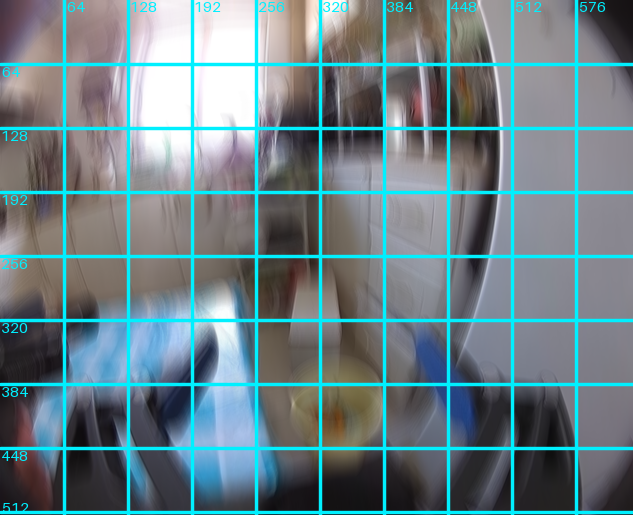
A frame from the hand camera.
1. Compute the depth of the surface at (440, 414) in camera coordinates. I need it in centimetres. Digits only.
34.3
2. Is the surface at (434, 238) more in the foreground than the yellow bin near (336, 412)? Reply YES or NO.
YES
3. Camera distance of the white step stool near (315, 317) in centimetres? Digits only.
80.2
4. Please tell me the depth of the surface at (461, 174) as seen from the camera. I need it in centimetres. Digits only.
40.2
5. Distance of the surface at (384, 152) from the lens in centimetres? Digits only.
59.1
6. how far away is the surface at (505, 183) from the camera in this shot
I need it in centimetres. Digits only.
20.2
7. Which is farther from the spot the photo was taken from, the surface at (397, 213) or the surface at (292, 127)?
surface at (292, 127)
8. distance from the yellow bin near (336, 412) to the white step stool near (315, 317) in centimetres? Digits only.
32.2
